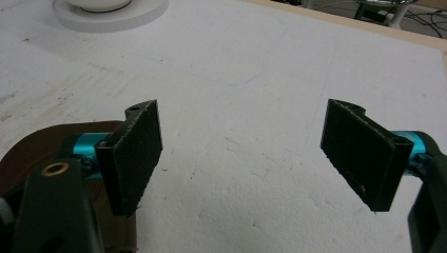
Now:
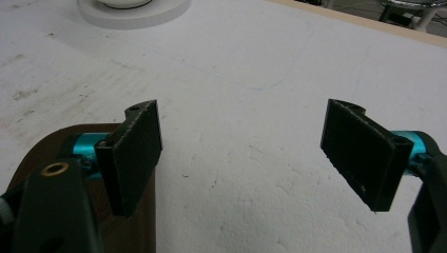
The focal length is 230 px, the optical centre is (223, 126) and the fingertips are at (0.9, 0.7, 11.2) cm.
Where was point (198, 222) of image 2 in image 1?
[178, 211]
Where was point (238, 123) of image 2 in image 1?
[215, 118]
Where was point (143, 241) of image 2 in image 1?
[124, 231]
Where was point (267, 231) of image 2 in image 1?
[243, 215]
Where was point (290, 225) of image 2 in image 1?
[264, 208]
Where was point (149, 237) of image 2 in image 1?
[129, 227]
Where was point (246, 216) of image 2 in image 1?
[223, 203]
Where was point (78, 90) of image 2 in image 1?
[56, 93]
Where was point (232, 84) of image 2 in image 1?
[209, 82]
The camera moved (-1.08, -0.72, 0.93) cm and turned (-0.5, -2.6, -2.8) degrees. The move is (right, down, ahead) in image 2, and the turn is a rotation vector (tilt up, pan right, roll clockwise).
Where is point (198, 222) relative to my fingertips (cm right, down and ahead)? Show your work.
Match in image 1: (178, 211)
Lens distortion: small
Without the rotation = (178, 211) rotated by (0.5, 2.6, 2.8) degrees = (185, 206)
Shift in y = 206 − 222 = -16 px
Pixels from centre = 206 − 126 = 80 px
Depth = (focal length × move down − pixels from centre × move ahead) / shift = (230 × (-0.72) − 80 × 0.93) / (-16) = (-165.6 − 74.4) / (-16) = -240 / (-16) = 15.0 cm
Right of the camera = (x − centre x) × depth / focal length = (198 − 223) × 15.0 / 230 = -1.6 cm
Down from the camera = (y − centre y) × depth / focal length = (222 − 126) × 15.0 / 230 = 6.3 cm
Offset = (right, down, depth) − fingertips = (-1.6, 6.3, 15.0) − (0.9, 0.7, 11.2) = (-2.5, 5.6, 3.8) cm
Would closing now pinch that exact spot? no
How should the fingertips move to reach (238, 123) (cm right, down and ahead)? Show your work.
Match in image 1: (215, 118)
Lens distortion: small
Without the rotation = (215, 118) rotated by (0.5, 2.6, 2.8) degrees = (226, 116)
Shift in x = 226 − 238 = -12 px
Pixels from centre = 226 − 223 = 3 px
Depth = (focal length × move right − pixels from centre × move ahead) / shift = (230 × (-1.08) − 3 × 0.93) / (-12) = (-248.4 − 2.79) / (-12) = -251.19 / (-12) = 20.9 cm
Right of the camera = (x − centre x) × depth / focal length = (238 − 223) × 20.9 / 230 = 1.4 cm
Down from the camera = (y − centre y) × depth / focal length = (123 − 126) × 20.9 / 230 = -0.3 cm
Offset = (right, down, depth) − fingertips = (1.4, -0.3, 20.9) − (0.9, 0.7, 11.2) = (0.5, -1.0, 9.7) cm
Would closing now pinch that exact spot? no
